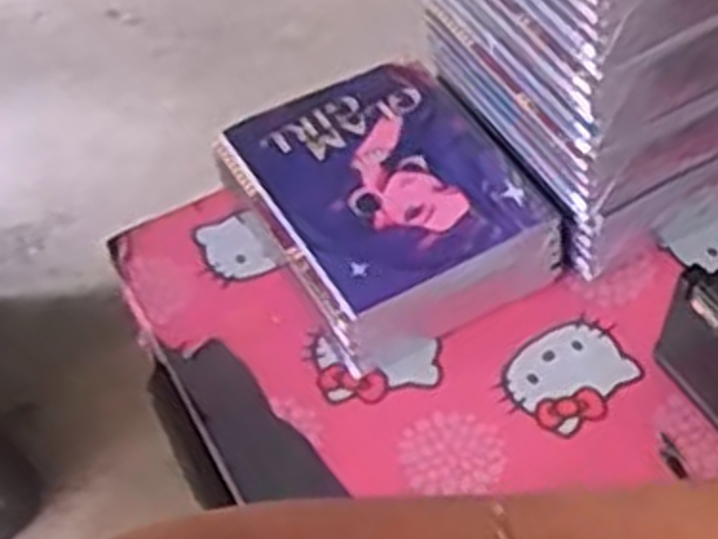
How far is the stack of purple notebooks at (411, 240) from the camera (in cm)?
82.1
